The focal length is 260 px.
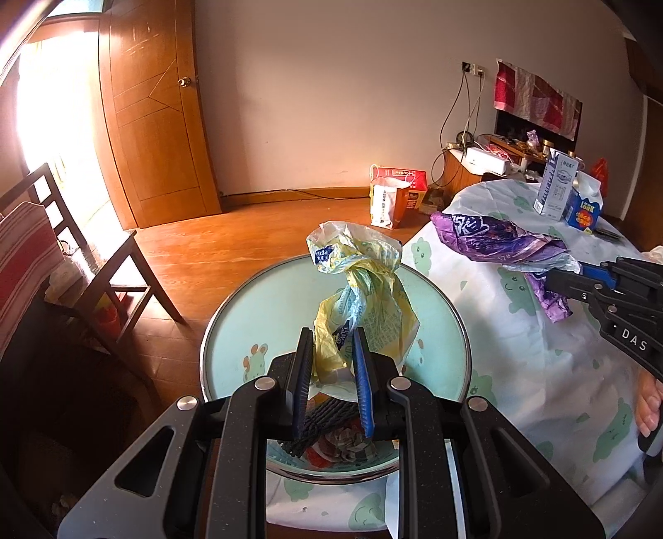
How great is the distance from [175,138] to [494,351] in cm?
181.5

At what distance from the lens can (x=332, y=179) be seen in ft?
5.517

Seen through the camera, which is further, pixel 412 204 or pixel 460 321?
pixel 412 204

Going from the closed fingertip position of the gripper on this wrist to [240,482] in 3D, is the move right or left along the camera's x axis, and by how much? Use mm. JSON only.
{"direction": "left", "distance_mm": 19}

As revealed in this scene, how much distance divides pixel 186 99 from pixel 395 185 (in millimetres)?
1381

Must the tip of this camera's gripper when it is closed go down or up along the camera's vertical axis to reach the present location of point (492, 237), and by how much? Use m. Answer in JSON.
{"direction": "up", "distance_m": 0.060}

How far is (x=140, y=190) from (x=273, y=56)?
131.4cm

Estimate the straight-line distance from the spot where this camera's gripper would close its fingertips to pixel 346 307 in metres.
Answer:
0.018

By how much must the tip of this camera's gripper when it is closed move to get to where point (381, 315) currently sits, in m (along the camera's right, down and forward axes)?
(0.027, -0.012, 0.004)

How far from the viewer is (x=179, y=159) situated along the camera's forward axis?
134.6cm

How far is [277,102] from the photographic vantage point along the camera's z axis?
1304 mm

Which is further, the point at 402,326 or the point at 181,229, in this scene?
the point at 181,229

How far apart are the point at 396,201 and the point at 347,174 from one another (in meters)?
0.493

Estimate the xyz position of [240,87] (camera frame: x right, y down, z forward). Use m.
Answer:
(-0.566, -1.142, 1.205)

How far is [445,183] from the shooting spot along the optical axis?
160.9 centimetres

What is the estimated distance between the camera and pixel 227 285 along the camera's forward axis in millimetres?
1133

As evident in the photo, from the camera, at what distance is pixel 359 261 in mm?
149

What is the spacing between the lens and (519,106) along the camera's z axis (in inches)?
42.00

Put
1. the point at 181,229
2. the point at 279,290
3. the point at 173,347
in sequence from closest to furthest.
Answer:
the point at 279,290
the point at 173,347
the point at 181,229

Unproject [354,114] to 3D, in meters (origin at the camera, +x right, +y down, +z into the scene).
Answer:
(0.141, -0.989, 1.379)

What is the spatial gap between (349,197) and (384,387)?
1751 mm

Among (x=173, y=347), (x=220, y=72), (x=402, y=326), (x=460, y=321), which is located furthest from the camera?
(x=220, y=72)

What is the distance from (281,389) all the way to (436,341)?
192 mm

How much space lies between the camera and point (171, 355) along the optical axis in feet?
2.735

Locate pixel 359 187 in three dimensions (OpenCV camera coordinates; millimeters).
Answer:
(190, -589, 1697)

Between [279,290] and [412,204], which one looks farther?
[412,204]

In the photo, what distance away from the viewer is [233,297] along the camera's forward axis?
0.228 meters
